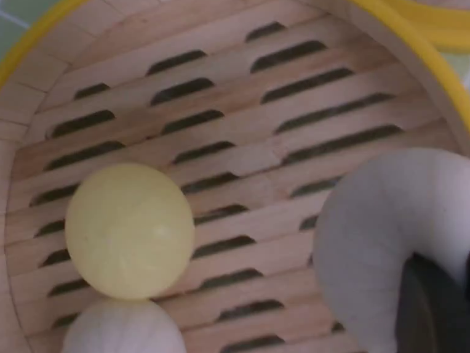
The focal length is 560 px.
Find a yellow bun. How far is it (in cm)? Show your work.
Position in the image: (129, 220)
Edge pixels: (129, 163), (129, 299)
Size in the image = 299 − 163 = 136 px
Physical size ≈ 5.5 cm
Depth = focal length × physical size ÷ size in the image = 560 × 5.5 ÷ 136 = 22.6 cm
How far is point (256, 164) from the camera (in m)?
0.251
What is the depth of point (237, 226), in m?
0.248
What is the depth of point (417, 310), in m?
0.093
